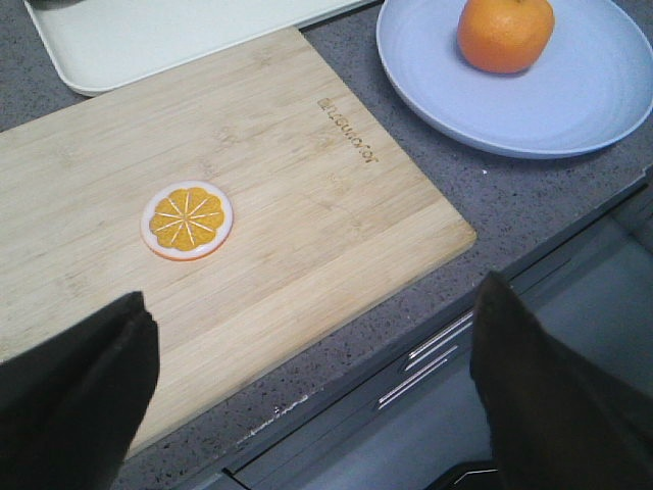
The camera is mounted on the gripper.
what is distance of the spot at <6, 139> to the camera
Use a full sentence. Relative to the camera, the spot at <6, 139> sits at a depth of 34.7 cm.
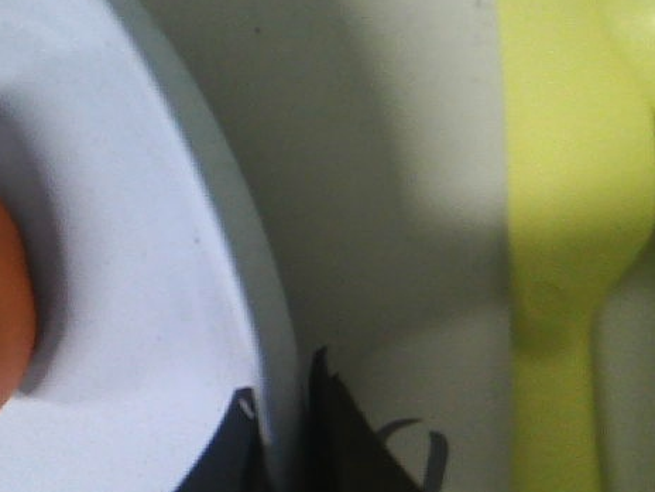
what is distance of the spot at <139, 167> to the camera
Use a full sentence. Relative to the camera, the spot at <139, 167> sits at a depth of 13.5 cm.
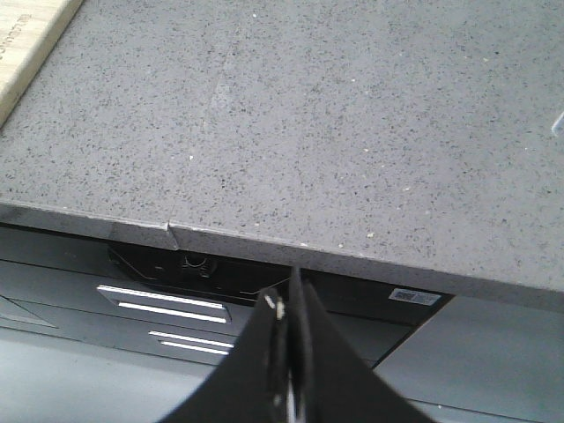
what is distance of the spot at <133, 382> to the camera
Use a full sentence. Relative to the camera, the spot at <133, 382> sits at a depth of 102.0 cm.
